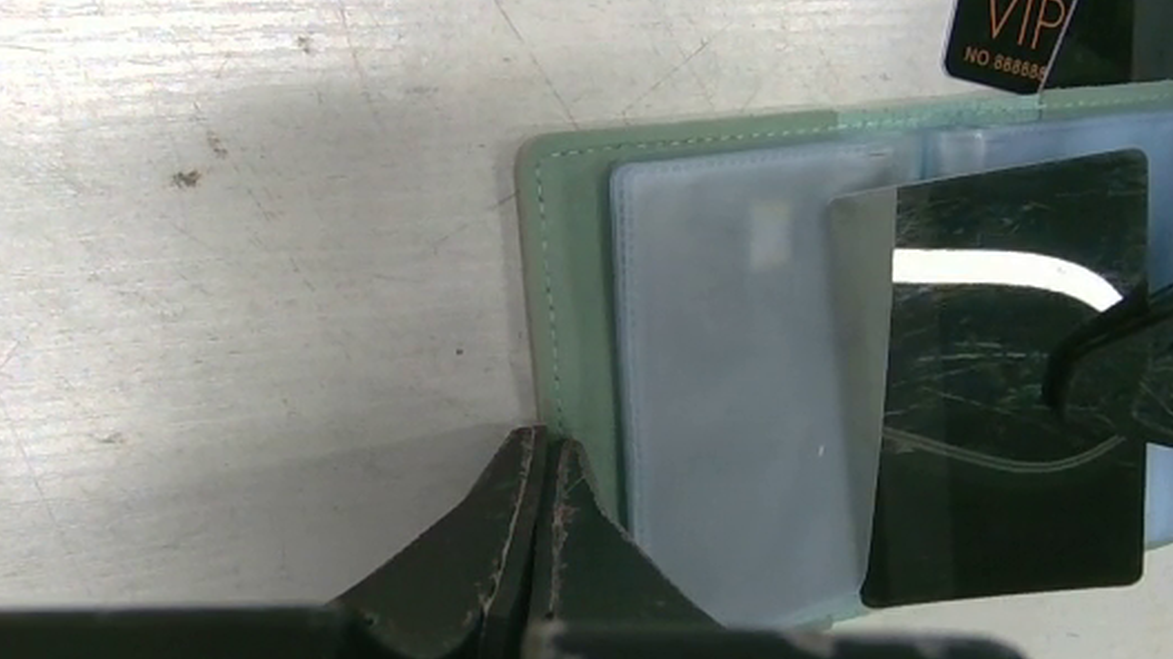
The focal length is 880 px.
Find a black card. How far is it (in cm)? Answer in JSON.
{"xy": [1004, 499], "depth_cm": 16.0}
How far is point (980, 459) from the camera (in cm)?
15.9
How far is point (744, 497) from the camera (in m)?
0.158
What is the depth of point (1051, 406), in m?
0.155
